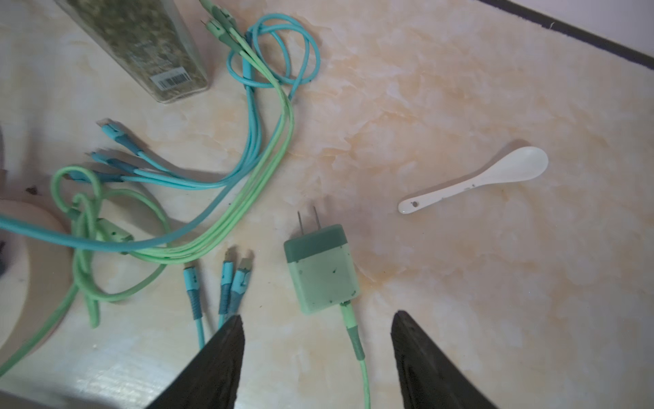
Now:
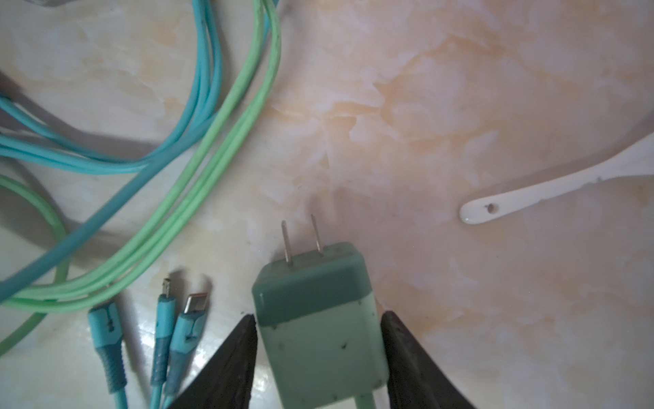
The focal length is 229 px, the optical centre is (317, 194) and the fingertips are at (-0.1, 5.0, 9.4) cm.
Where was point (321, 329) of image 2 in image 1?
[321, 262]
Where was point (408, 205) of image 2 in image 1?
[368, 204]
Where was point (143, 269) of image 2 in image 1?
[220, 240]
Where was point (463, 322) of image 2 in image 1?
[407, 275]
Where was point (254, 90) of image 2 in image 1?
[280, 143]
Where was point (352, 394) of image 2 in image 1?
[339, 300]
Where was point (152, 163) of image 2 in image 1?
[229, 182]
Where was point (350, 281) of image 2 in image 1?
[336, 235]
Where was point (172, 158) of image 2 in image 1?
[239, 179]
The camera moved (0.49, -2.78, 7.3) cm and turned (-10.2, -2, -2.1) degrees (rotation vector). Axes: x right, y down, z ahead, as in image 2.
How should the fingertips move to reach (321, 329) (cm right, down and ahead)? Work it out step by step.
Same point in image 1: (321, 262)
Lens distortion: small
Corrected for the turn = (321, 262) rotated by (10.2, 2, 2.1) degrees = (327, 220)
Disparity in y = 220 − 329 = -109 px
Pixels from centre = 220 − 194 = 26 px
Depth = (focal length × move down − pixels from centre × move ahead) / disparity = (229 × (-2.78) − 26 × 7.3) / (-109) = (-636.62 − 189.8) / (-109) = -826.42 / (-109) = 7.6 cm
Right of the camera ≈ 0.1 cm
Down from the camera ≈ 4.2 cm
Offset = (right, down, depth) − fingertips = (0.1, 4.2, 7.6) − (-0.1, 5.0, 9.4) = (0.2, -0.8, -1.8) cm
Is that point where the fingertips would close? maybe
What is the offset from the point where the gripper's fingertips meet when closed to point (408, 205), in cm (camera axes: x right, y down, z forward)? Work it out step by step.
Same point in image 1: (368, 204)
Lens distortion: small
Corrected for the turn = (368, 204) rotated by (10.2, 2, 2.1) degrees = (377, 165)
Disparity in y = 165 − 205 = -40 px
Pixels from centre = 165 − 194 = -29 px
Depth = (focal length × move down − pixels from centre × move ahead) / disparity = (229 × (-2.78) − (-29) × 7.3) / (-40) = (-636.62 − (-211.7)) / (-40) = -424.92 / (-40) = 10.6 cm
Right of the camera = (x − centre x) × depth / focal length = (408 − 317) × 10.6 / 229 = 4.2 cm
Down from the camera = (y − centre y) × depth / focal length = (205 − 194) × 10.6 / 229 = 0.5 cm
Offset = (right, down, depth) − fingertips = (4.2, 0.5, 10.6) − (-0.1, 5.0, 9.4) = (4.3, -4.5, 1.2) cm
Is that point where the fingertips would close? no
